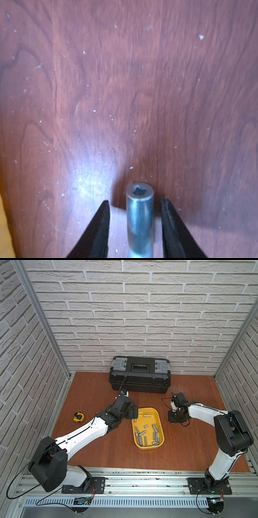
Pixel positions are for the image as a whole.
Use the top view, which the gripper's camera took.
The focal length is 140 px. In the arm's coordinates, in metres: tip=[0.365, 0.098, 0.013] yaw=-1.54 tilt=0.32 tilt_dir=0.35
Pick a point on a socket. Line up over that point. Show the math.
Socket: pixel (140, 214)
Spot straight below the gripper: (139, 209)
Error right in the picture: about 0.001 m
Error up in the picture: about 0.007 m (measured parallel to the ground, though from here the point appears below the landing spot)
Picture right, in the arm's axes = (cos(yaw), sin(yaw)) = (cos(-1.54), sin(-1.54)) = (0.031, -1.000)
Picture up, in the arm's axes = (-sin(yaw), cos(yaw)) = (1.000, 0.031)
Move = error right * picture right + error up * picture up = 0.001 * (0.031, -1.000) + 0.007 * (1.000, 0.031) = (0.007, -0.001) m
Target = tip + move = (0.365, 0.098) + (0.007, -0.001) = (0.372, 0.097) m
Length of the move = sqrt(0.007^2 + (-0.001)^2) = 0.007 m
Lined up before the move (within 0.02 m)? 0.007 < 0.02, so yes
